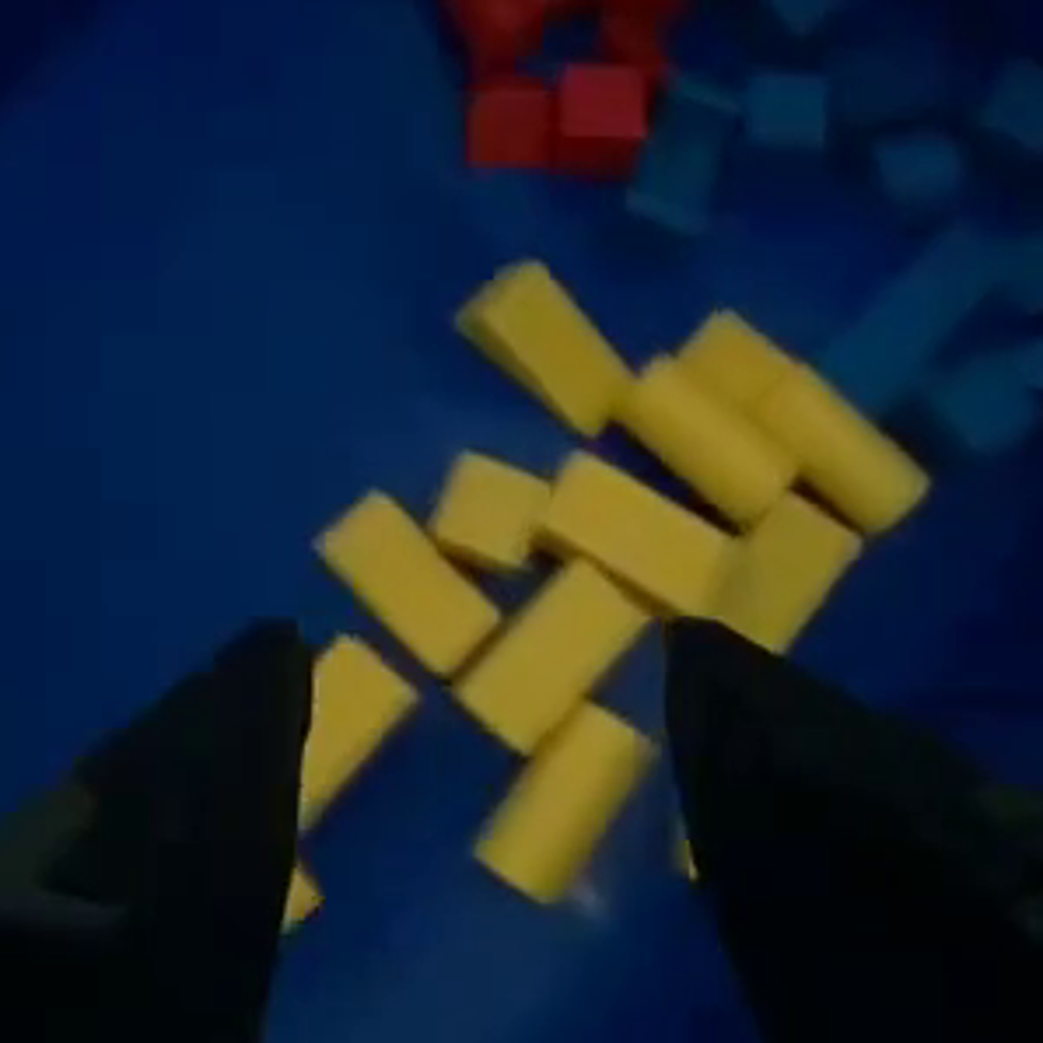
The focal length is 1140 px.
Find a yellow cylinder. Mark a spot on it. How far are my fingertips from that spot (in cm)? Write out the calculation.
Where the fingertips would meet: at (494, 669), depth: about 11.0 cm
Yellow cylinder: at (726, 460), depth: about 38.5 cm
Forward = object depth - fingertip depth = 38.5 - 11.0 = 27.5 cm
Right of the fingertips: about 10.4 cm
Down from the fingertips: about -2.3 cm
Total distance = sqrt(forward^2 + right^2 + down^2) = sqrt(27.5^2 + 10.4^2 + (-2.3)^2) = 29.5 cm
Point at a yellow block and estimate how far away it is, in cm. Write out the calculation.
Pixel: (425, 600)
Opposite edges: (343, 514), (471, 648)
Size in the image = sqrt((471 - 343)^2 + (648 - 514)^2) = 185 px
Physical size: about 6.2 cm
Depth = focal length * physical size / size in the image = 1140 * 6.2 / 185 = 38.2 cm
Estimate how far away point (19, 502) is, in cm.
39.1
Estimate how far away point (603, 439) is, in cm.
41.2
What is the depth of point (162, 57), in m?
0.43
